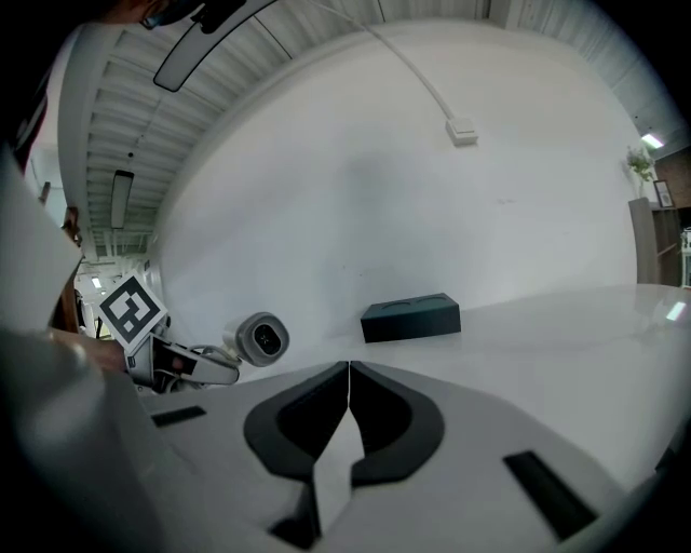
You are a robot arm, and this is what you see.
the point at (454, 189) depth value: 16.6 in.
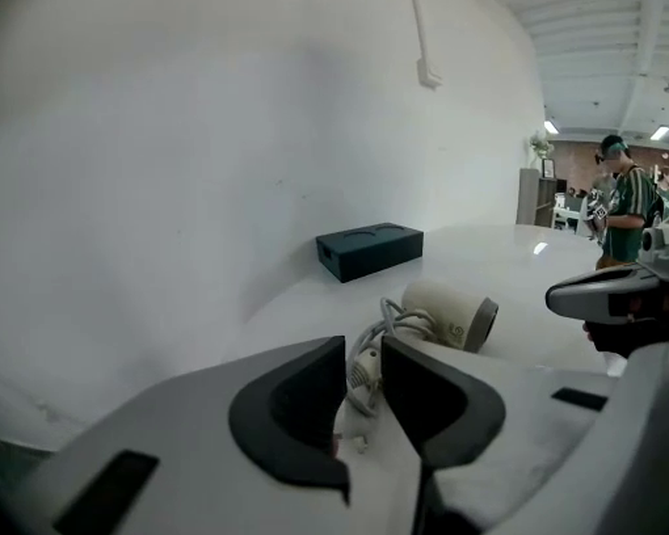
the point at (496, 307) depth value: 7.3 in.
